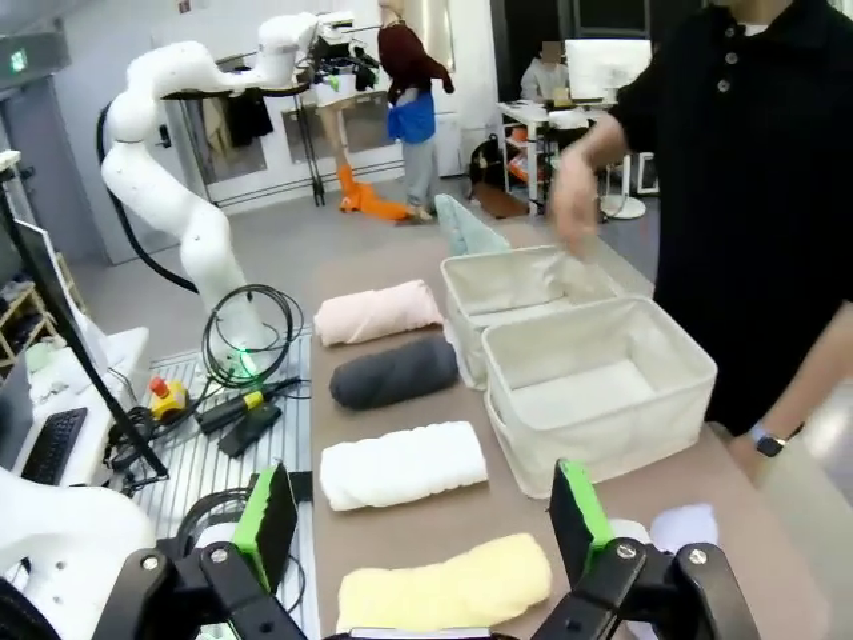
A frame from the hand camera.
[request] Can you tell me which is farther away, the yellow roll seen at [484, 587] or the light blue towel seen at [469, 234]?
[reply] The light blue towel
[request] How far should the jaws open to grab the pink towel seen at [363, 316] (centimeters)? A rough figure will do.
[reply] 9 cm
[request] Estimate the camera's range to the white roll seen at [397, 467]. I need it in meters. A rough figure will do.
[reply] 0.60 m
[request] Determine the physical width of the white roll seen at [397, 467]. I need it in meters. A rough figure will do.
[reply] 0.10 m
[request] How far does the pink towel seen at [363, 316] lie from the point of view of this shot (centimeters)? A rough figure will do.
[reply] 93 cm
